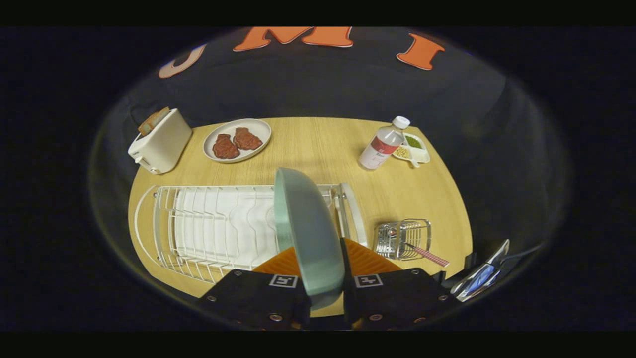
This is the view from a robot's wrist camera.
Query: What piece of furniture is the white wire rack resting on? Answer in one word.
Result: Table
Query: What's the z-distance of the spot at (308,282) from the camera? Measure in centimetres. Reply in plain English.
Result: I'd estimate 7.2 cm.
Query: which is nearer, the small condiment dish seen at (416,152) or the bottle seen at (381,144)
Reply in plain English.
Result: The bottle sits closer.
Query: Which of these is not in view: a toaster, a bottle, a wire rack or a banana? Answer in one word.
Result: Banana
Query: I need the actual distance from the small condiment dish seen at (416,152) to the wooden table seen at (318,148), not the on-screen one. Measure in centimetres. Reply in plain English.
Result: 30.3 cm
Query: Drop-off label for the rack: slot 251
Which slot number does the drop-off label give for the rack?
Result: The label gives slot 251.
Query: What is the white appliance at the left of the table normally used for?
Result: It is a toaster, normally used for browning slices of bread.
